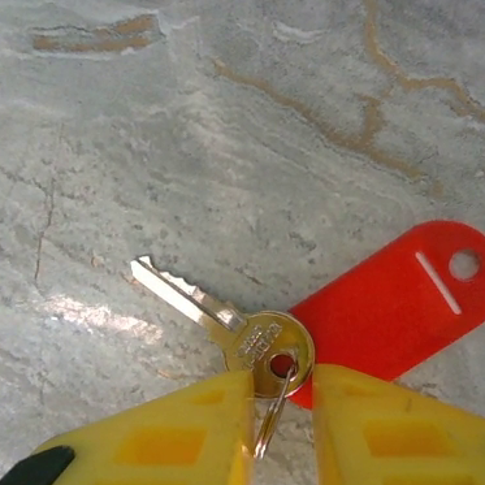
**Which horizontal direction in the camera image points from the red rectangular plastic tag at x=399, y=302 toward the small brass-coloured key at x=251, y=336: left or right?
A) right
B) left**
B)

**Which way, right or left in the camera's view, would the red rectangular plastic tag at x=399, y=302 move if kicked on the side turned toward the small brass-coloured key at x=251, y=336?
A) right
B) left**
A)

